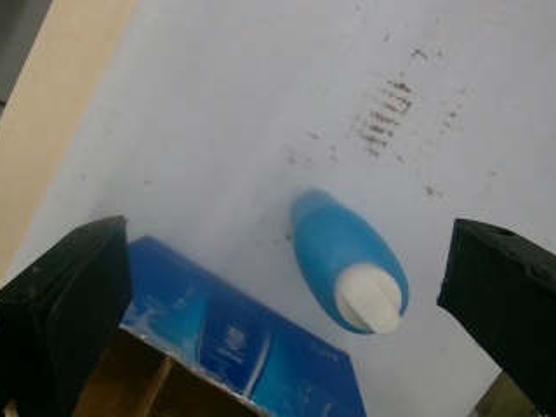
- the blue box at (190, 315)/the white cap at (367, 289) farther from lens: the blue box
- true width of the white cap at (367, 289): 3.2 cm
